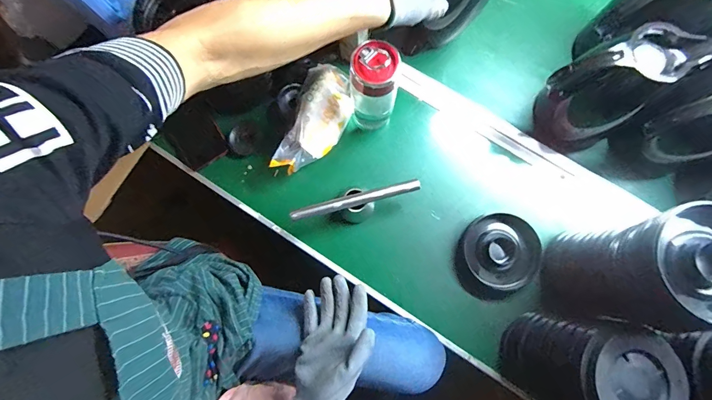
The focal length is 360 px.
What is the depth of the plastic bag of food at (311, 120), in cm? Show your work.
Endpoints: (336, 66), (290, 174)
True span: about 19.6 cm
Apparent span = sqrt((336 - 290)^2 + (174 - 66)^2) = 117 px
Depth = focal length * true span / apparent span = 360 * 19.6 / 117 = 60.3 cm
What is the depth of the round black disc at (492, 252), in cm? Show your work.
Endpoints: (453, 256), (540, 256)
True span: about 14.0 cm
Apparent span = 540 - 453 = 87 px
Depth = focal length * true span / apparent span = 360 * 14.0 / 87 = 57.9 cm
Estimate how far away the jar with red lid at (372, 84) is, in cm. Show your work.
Endpoints: (377, 40), (368, 130)
True span: about 13.8 cm
Apparent span = sqrt((377 - 368)^2 + (130 - 40)^2) = 90 px
Depth = focal length * true span / apparent span = 360 * 13.8 / 90 = 55.2 cm
